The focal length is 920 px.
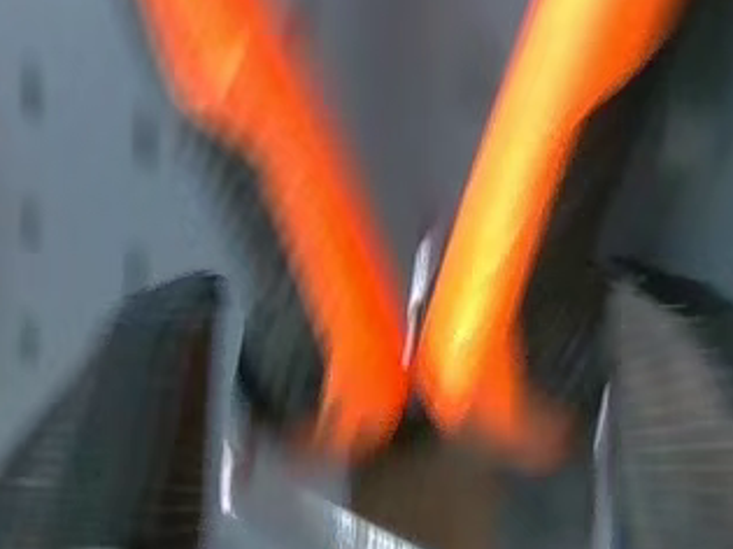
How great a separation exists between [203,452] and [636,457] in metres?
0.041

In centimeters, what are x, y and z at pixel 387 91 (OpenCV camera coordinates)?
(0.3, -2.3, 11.6)

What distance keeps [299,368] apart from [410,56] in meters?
0.042

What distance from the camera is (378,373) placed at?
9.7 cm

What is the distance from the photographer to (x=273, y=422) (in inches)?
4.01

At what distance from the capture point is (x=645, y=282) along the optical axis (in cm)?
8.9

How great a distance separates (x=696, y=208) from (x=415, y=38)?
3.9 centimetres

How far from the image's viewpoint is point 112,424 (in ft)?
0.236

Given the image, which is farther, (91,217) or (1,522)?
(91,217)

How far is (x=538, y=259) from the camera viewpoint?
0.295ft

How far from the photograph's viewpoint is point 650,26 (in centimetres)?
8.5

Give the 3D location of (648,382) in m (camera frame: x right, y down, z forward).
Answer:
(0.026, 0.010, 0.087)

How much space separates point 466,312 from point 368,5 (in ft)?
0.148

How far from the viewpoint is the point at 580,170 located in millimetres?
89

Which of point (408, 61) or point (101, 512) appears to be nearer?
point (101, 512)

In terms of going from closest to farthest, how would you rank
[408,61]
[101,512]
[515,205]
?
[101,512] → [515,205] → [408,61]

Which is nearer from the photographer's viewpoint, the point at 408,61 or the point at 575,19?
the point at 575,19

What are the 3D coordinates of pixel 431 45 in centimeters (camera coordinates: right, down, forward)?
(0.8, -2.8, 11.2)

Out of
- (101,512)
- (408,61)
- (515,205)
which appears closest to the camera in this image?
(101,512)

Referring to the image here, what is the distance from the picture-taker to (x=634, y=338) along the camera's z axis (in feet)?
0.289

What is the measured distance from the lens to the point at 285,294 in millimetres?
94

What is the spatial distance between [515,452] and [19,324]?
102 millimetres

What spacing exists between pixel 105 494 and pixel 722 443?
1.90 inches
